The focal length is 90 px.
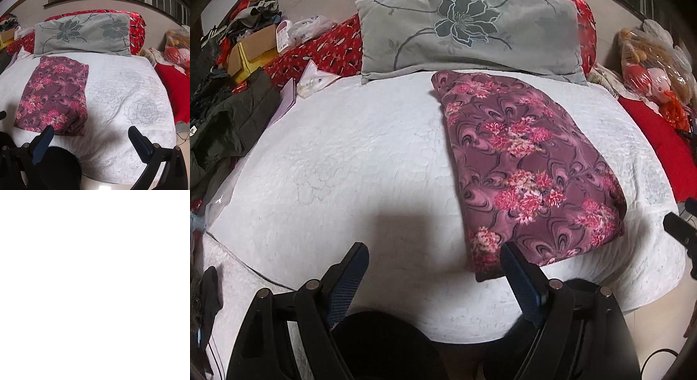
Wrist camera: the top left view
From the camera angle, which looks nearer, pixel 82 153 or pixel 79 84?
pixel 82 153

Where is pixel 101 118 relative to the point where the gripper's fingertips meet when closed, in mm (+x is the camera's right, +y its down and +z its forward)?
(22, 13, 78)

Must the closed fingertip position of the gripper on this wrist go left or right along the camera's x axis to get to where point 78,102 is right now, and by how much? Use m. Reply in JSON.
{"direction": "left", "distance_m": 0.033}

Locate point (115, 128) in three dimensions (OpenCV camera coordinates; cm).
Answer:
(4.7, 7.6, 19.2)

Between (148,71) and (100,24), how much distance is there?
0.343 m

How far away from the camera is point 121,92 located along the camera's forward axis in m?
0.259

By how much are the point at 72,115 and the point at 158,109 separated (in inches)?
9.59

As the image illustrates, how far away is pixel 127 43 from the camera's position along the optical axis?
1.384ft

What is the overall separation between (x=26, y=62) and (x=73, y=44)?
13.95 inches

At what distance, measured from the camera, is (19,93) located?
0.255 metres

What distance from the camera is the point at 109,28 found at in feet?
1.245

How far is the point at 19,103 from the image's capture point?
0.221 meters

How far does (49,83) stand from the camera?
0.230 metres

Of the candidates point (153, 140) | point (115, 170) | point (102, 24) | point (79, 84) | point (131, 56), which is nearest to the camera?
point (115, 170)

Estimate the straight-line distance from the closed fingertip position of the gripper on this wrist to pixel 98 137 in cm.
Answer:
7.3

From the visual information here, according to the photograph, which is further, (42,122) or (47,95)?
(47,95)

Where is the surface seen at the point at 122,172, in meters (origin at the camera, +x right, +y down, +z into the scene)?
(0.066, 0.172, 0.137)

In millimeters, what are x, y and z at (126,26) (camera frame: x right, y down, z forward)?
(180, -382, 372)

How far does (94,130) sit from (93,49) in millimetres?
418

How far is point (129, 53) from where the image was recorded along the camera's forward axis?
443 mm

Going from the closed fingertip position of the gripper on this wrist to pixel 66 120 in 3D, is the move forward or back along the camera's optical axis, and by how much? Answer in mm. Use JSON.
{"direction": "forward", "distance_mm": 49}

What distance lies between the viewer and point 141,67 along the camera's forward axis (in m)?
0.365

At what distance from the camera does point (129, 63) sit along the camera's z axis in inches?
15.18

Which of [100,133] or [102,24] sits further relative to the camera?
[102,24]

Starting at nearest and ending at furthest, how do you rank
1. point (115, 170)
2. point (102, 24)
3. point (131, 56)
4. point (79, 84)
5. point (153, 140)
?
point (115, 170) < point (153, 140) < point (79, 84) < point (102, 24) < point (131, 56)

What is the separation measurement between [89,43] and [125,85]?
1.037 ft

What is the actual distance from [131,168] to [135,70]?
35.4 cm
